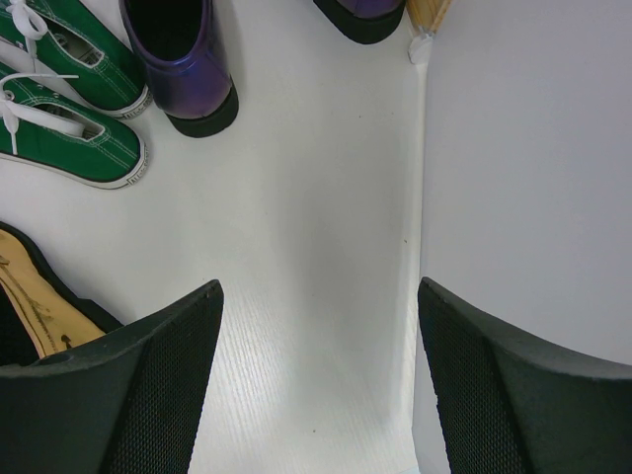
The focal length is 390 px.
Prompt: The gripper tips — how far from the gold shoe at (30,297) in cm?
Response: 27.4

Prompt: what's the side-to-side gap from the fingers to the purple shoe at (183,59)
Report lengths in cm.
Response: 10.4 to the left

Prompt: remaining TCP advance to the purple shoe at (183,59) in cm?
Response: 21.3

